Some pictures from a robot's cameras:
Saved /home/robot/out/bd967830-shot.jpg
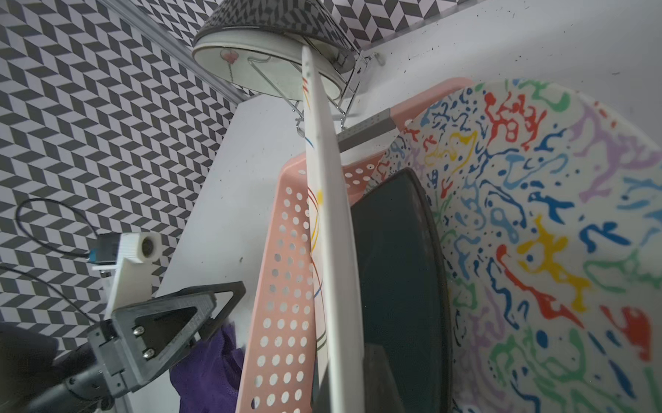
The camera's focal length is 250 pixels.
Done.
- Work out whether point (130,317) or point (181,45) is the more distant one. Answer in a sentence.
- Of point (130,317) and point (181,45), the one sitting further away is point (181,45).
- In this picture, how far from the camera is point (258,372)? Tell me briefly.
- Measured from the camera, point (258,372) is 21.7 cm away.
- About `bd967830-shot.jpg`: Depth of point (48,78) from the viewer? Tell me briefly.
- Measured from the camera, point (48,78) is 50.8 cm away.
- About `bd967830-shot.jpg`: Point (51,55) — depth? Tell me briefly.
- Measured from the camera, point (51,55) is 50.8 cm away.
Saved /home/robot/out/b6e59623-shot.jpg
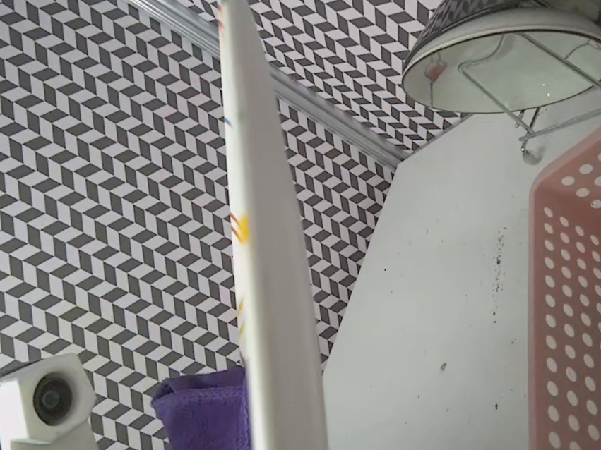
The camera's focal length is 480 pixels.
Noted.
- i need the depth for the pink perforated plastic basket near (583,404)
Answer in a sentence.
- Along the camera's viewing axis, the pink perforated plastic basket near (583,404) is 29.4 cm out.
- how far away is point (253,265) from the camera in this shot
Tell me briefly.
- The depth at point (253,265) is 7.9 cm.
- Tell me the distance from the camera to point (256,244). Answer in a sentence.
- In this image, the depth of point (256,244) is roughly 8.0 cm.
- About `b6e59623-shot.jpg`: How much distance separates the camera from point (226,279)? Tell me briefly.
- Point (226,279) sits 79.8 cm from the camera.
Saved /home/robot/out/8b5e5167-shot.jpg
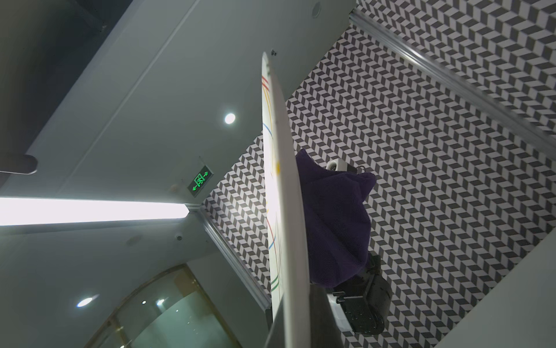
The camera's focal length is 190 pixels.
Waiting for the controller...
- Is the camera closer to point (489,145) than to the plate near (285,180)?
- no
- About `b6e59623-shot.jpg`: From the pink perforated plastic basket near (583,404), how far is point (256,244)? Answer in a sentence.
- Measured point to point, the pink perforated plastic basket near (583,404) and point (256,244) are 29.8 cm apart.
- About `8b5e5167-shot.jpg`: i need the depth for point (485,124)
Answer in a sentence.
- The estimated depth of point (485,124) from the camera is 62.2 cm.
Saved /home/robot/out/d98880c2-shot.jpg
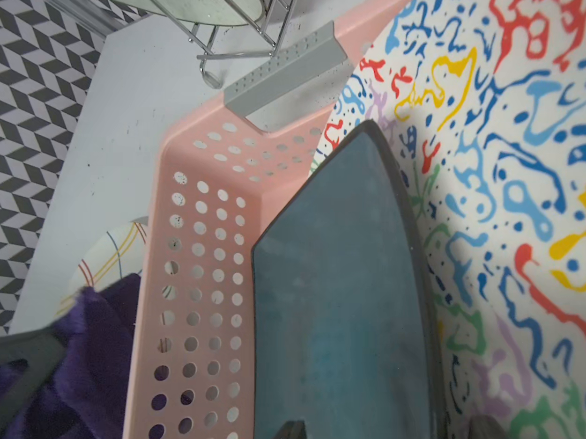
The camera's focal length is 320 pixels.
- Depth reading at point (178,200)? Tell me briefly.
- The distance between the lens and point (178,200) is 24.6 cm.
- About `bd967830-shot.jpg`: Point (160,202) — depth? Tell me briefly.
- The depth of point (160,202) is 65.0 cm.
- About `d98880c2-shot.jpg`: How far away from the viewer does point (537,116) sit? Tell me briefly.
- Point (537,116) appears at a camera distance of 7.5 cm.
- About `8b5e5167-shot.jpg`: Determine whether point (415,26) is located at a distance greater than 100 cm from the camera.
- no
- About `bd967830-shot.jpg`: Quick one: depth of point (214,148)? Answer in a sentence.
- Relative to the camera, point (214,148) sits at a depth of 73.1 cm.
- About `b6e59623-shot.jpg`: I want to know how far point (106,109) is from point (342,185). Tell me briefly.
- As the crow flies, point (106,109) to point (342,185) is 42.4 cm.
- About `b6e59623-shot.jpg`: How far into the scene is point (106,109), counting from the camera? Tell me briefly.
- Measured from the camera, point (106,109) is 77.1 cm away.
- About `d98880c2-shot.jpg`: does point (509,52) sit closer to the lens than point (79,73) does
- yes
